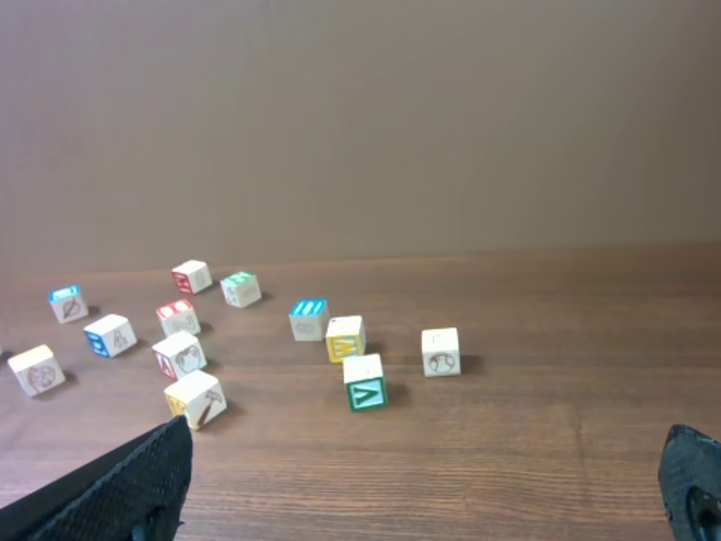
Question: From the camera's view, does putting your hand on the right side of the small wooden cube at (196, 395) and pushing move the small wooden cube at (196, 395) toward the green-faced cube at (365, 389)?
Answer: no

Question: Which side of the small wooden cube at (196, 395), right or left, should a spoon go if it must sit between the small wooden cube at (196, 395) and the green-faced cube at (365, 389) in the picture?
Answer: right

